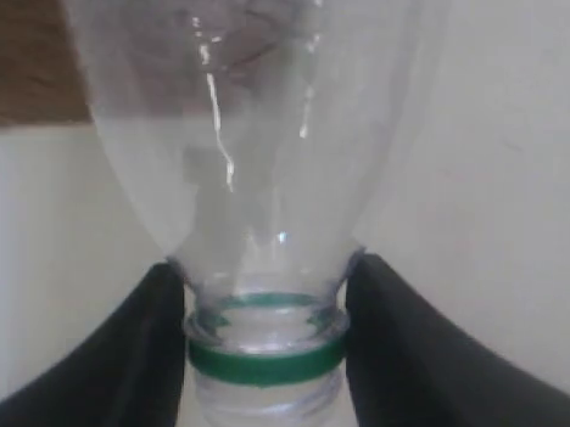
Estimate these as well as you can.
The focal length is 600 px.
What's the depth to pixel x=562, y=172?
Approx. 30.4 cm
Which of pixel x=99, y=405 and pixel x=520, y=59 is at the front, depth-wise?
Pixel x=99, y=405
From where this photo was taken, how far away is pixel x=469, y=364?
Approx. 8.4 cm
